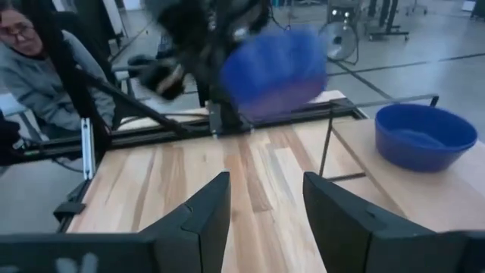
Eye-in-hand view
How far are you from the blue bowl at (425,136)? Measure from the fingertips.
Approx. 0.388 meters.

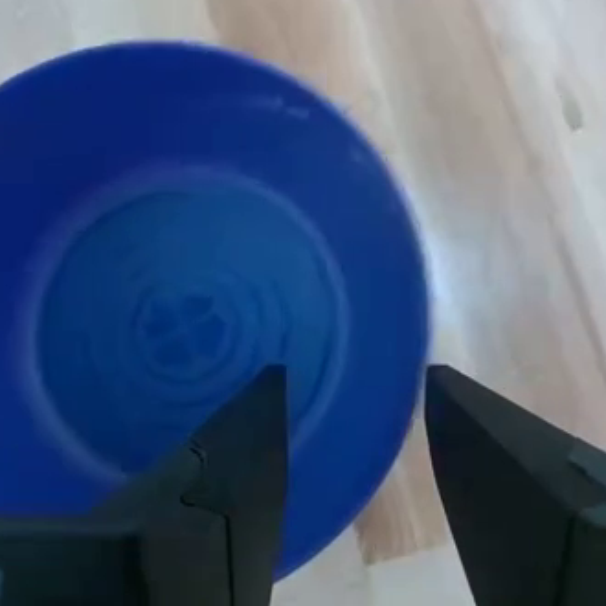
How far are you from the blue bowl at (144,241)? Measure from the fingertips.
Approx. 0.079 meters.

